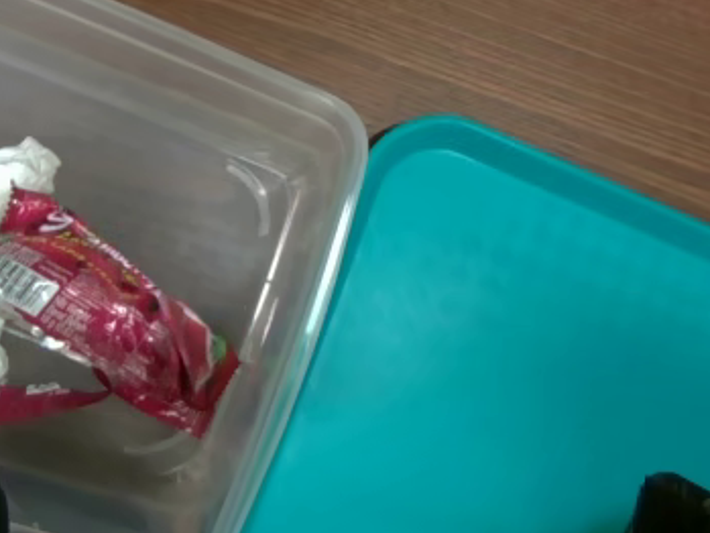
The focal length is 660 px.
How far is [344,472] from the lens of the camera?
0.334m

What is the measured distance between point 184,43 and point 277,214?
118mm

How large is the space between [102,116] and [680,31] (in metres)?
0.324

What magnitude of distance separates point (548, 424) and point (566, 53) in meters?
0.203

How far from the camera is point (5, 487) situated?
29.1 centimetres

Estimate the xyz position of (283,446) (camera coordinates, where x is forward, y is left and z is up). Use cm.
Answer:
(32.7, 3.6, -8.9)

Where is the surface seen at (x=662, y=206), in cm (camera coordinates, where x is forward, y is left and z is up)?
(36.4, -16.5, 3.2)

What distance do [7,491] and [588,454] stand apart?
0.293 metres

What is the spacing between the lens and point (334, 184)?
24.1cm

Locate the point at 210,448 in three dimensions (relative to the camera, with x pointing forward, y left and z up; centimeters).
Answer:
(31.6, 7.0, -8.8)

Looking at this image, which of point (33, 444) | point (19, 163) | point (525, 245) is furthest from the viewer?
point (525, 245)

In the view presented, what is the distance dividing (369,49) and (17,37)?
172 mm

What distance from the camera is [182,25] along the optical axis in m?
0.327

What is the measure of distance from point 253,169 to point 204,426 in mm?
126

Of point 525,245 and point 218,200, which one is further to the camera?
point 525,245

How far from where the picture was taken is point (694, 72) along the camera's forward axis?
0.388 metres

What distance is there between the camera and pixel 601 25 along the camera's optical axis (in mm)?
376

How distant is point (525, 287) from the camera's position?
0.358 m

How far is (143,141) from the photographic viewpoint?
317 mm

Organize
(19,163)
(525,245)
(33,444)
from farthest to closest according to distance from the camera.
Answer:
(525,245) > (33,444) > (19,163)

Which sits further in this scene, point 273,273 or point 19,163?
point 273,273

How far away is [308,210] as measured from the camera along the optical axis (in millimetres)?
329

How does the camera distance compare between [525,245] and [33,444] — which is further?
[525,245]
